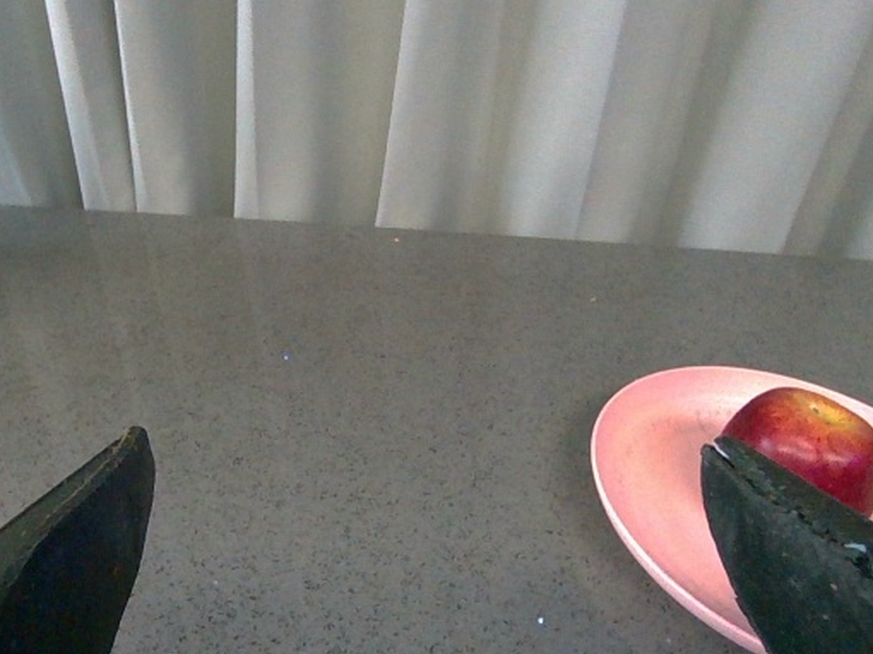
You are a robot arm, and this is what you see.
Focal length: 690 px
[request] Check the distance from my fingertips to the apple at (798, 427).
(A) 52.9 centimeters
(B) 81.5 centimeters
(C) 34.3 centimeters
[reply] (C) 34.3 centimeters
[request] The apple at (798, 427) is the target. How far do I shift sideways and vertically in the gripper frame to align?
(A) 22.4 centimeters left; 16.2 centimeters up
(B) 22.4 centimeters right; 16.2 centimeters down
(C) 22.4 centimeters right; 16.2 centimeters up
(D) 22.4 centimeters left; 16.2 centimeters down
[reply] (B) 22.4 centimeters right; 16.2 centimeters down
